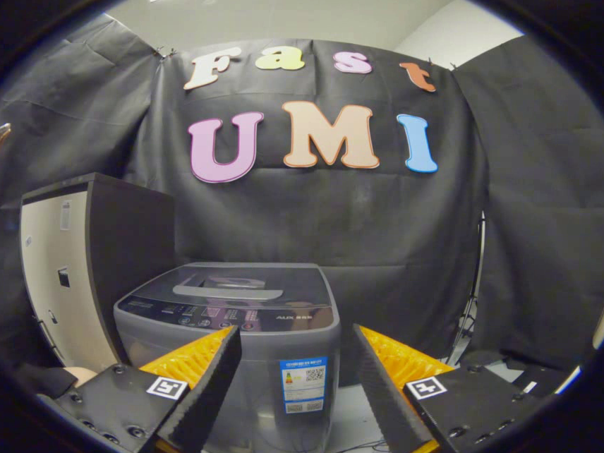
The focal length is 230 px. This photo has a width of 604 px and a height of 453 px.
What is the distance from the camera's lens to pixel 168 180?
2.614 ft

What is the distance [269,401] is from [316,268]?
1.191 feet

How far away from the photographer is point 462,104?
0.777 m

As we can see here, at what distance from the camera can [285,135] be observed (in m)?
0.756

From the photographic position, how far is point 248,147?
0.759 meters

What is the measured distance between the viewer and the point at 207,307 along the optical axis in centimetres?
31.5

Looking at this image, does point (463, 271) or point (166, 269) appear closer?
point (166, 269)

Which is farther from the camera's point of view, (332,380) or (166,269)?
(166,269)

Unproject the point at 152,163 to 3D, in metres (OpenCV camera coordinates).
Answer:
(-0.612, -0.308, 0.775)

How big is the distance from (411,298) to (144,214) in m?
0.911

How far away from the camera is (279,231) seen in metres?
0.775

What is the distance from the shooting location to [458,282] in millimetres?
804

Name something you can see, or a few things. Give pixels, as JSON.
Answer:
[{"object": "grey washing machine", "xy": [240, 343]}, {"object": "pale floor", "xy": [353, 406]}]

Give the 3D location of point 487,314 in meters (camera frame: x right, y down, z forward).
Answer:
(0.878, 0.455, 0.745)

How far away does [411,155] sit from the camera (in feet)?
2.557

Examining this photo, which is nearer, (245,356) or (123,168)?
(245,356)

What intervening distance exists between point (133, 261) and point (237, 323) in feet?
0.881

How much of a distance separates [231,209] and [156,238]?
352 millimetres
